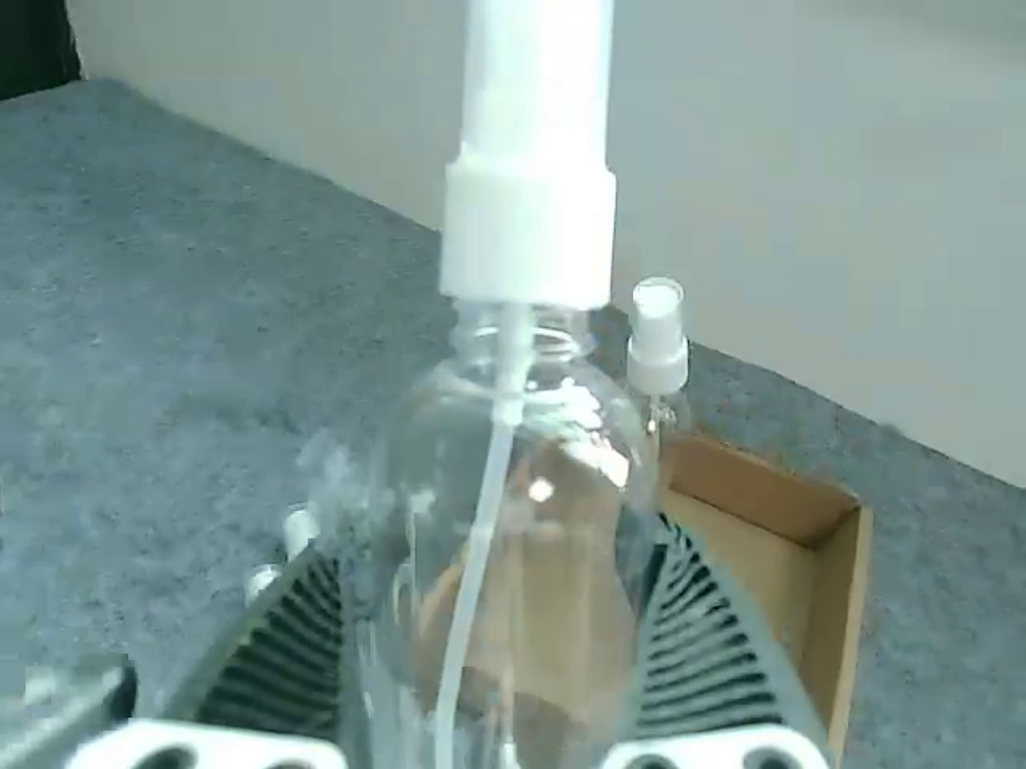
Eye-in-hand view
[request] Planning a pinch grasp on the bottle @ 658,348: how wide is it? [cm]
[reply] 2.4
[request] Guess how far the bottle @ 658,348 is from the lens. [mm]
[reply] 258
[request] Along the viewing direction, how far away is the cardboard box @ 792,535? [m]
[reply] 0.356
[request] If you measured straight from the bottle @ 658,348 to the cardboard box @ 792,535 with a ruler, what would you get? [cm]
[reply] 15.5
